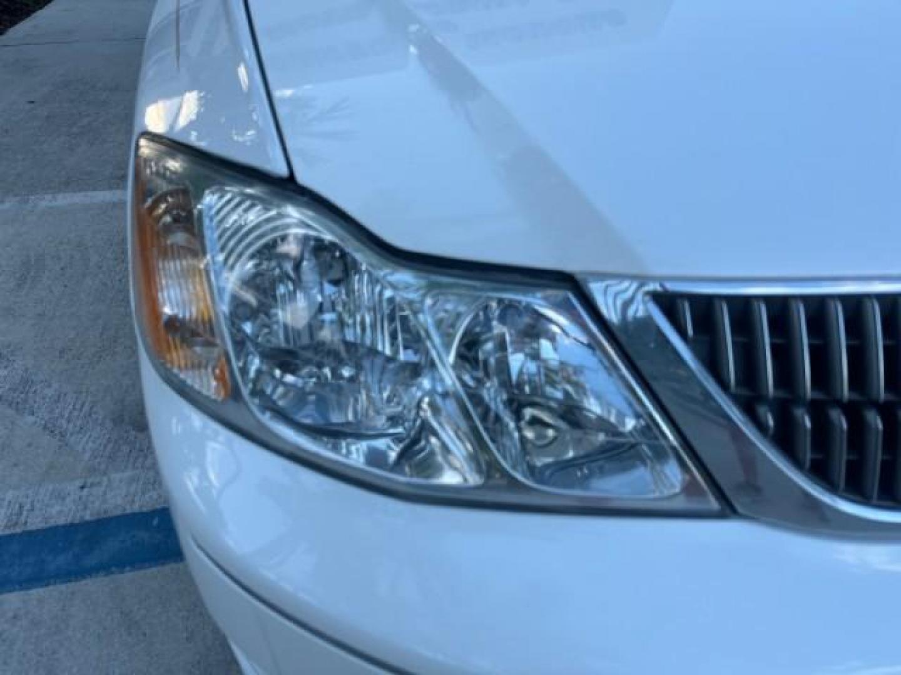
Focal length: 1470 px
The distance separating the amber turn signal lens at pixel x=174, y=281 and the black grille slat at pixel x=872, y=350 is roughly fifty-eight centimetres.
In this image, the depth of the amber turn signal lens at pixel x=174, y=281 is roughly one hundred twenty-five centimetres.
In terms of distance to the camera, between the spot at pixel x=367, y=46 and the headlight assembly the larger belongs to the spot at pixel x=367, y=46.
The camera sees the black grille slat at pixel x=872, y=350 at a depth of one hundred thirteen centimetres.
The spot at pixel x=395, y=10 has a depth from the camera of one hundred forty-eight centimetres.
